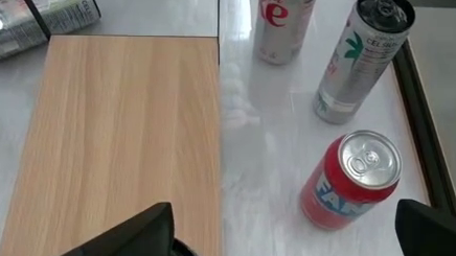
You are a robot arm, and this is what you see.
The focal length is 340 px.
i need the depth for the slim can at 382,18 11.9 inches
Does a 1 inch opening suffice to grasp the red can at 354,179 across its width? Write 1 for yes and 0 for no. 0
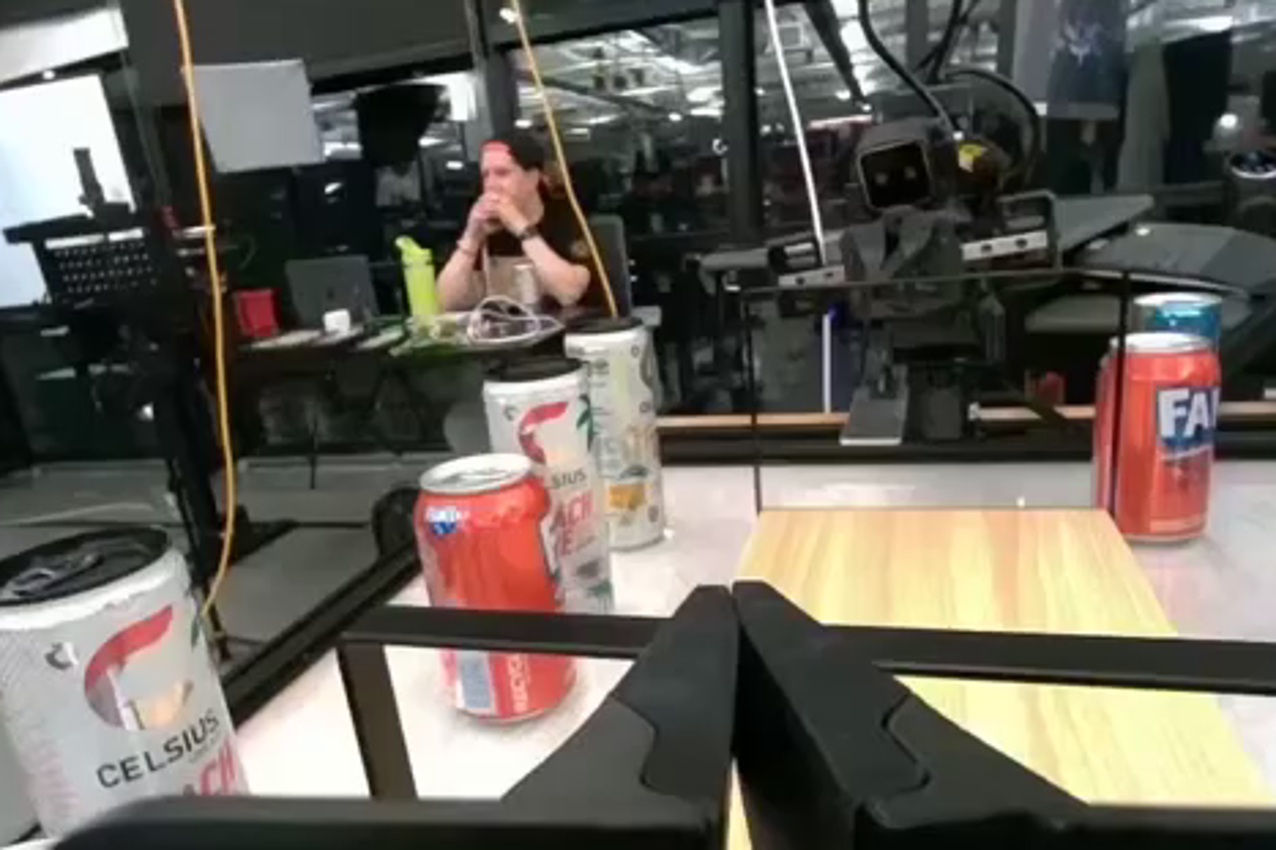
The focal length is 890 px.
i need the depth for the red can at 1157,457 20.8 inches
